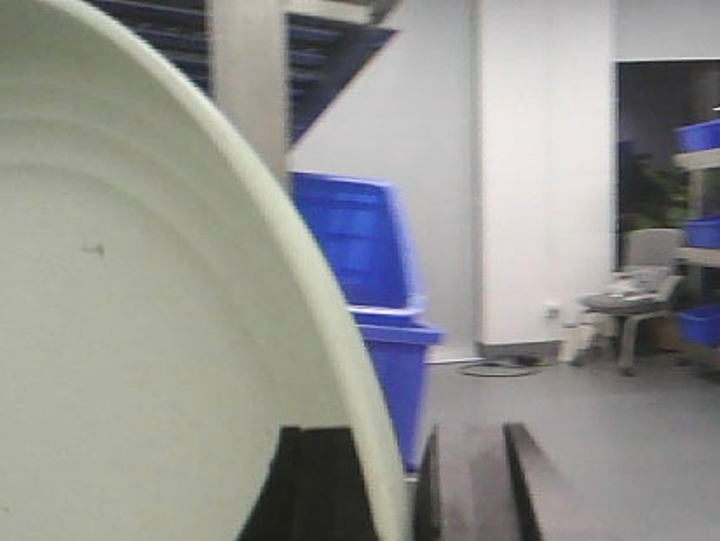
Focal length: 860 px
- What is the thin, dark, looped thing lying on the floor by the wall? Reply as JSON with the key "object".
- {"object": "cable"}
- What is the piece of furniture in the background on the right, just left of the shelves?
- It is a chair.
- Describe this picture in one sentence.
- A pale green round dish is held close to the camera by dark gripper jaws, with blue bins, a chair and white walls in the room behind.
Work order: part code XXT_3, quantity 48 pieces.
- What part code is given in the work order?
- The part code is XXT_3.
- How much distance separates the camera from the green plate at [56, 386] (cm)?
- 16.3cm
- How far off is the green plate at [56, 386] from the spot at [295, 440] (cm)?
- 7.2cm
